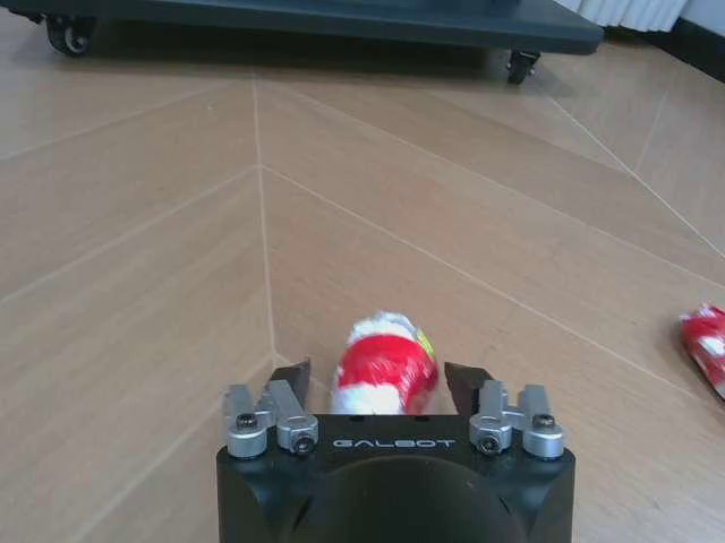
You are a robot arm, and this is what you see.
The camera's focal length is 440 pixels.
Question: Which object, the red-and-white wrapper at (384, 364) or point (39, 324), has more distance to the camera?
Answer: Point (39, 324) is deeper.

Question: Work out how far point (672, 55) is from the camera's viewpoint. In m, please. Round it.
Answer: Somewhere near 0.87 meters.

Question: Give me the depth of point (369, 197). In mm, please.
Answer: About 371 millimeters from the camera.

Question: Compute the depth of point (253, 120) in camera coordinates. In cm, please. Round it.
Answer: 43 centimeters, roughly.

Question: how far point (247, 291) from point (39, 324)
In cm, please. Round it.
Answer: Looks like 11 centimeters.

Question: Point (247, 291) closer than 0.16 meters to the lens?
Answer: no

